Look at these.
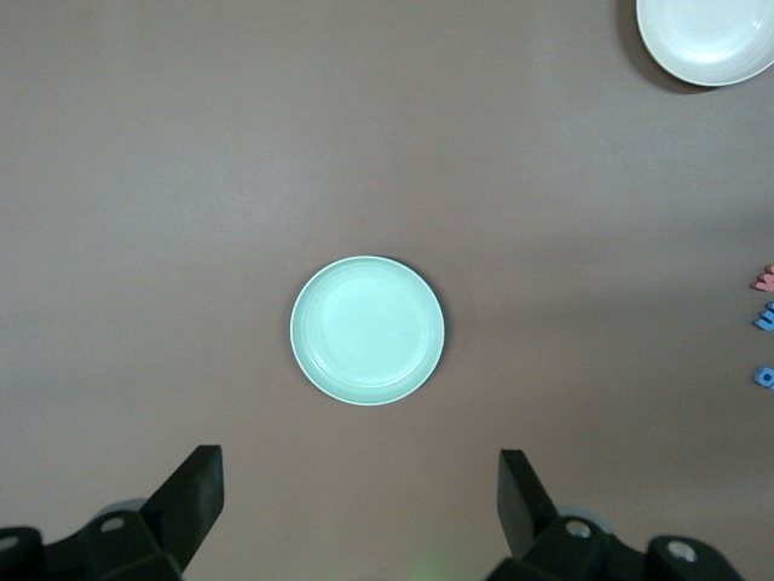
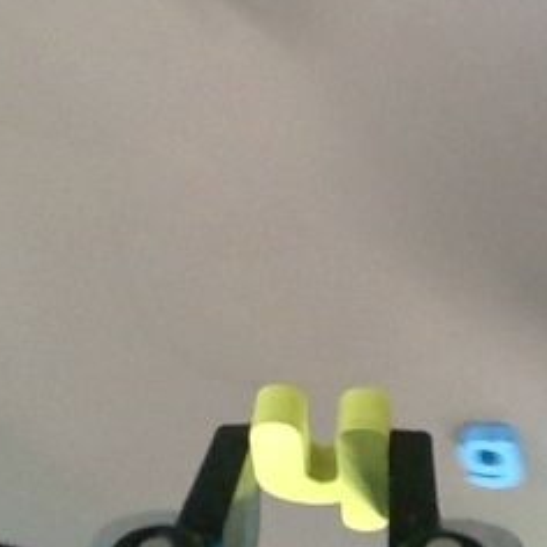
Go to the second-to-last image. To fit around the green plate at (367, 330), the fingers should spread 20 centimetres.
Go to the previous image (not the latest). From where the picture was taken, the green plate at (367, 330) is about 63 centimetres away.
